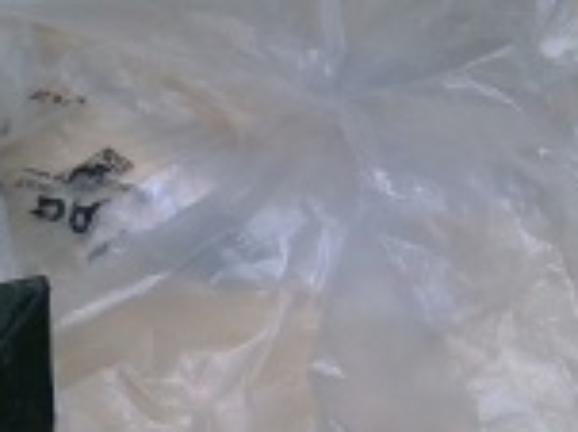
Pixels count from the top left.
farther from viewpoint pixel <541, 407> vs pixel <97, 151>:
pixel <97, 151>
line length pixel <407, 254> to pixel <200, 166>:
7.0 cm
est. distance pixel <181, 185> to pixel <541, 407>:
11.9 cm
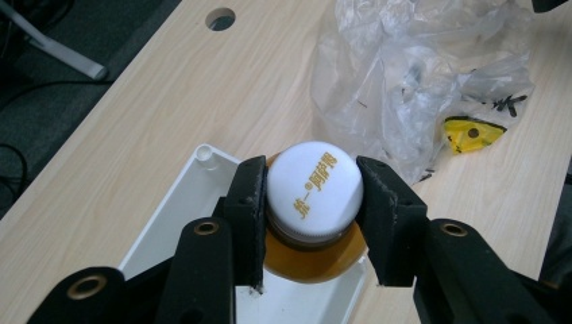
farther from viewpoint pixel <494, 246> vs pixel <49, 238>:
pixel <49, 238>
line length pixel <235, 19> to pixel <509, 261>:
49.0 cm
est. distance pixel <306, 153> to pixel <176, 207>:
24.9 cm
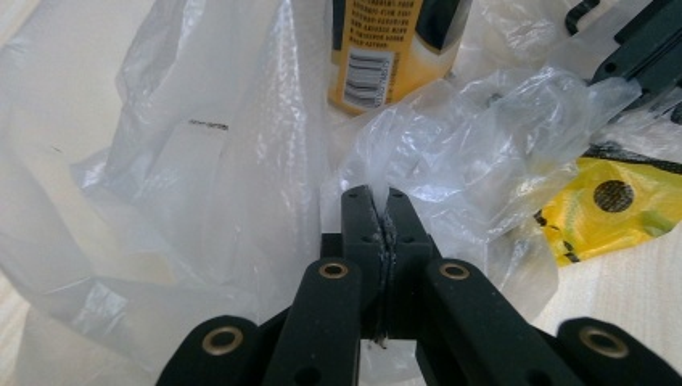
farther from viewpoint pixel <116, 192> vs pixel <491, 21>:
pixel <491, 21>
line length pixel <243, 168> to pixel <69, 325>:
8.8 cm
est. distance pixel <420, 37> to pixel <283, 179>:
6.1 cm
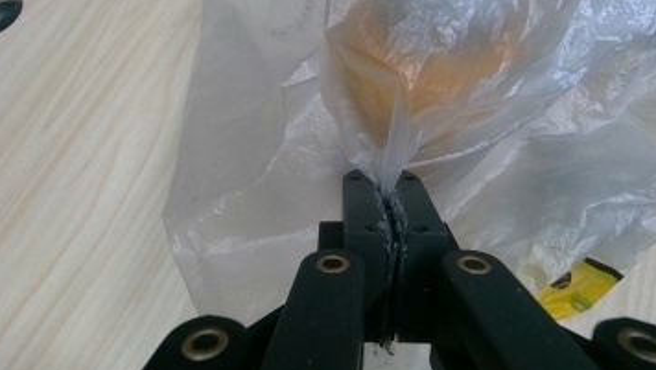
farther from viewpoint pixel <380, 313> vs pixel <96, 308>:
pixel <96, 308>
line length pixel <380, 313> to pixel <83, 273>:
20.3 cm
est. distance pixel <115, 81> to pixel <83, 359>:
16.6 cm
